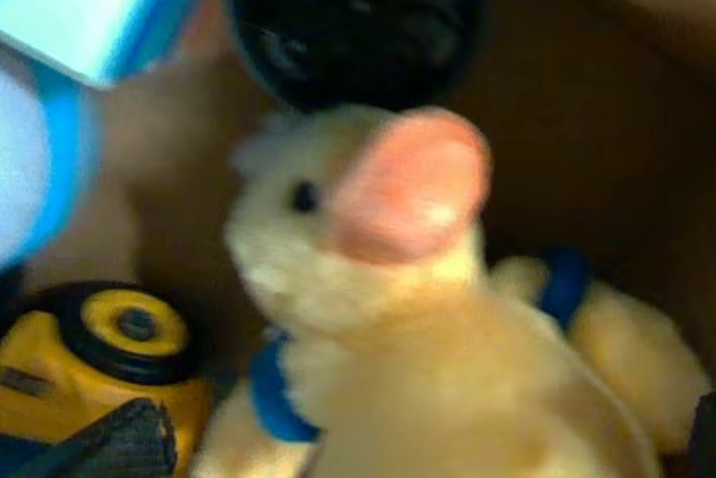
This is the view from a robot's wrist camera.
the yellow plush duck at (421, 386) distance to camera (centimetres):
11.7
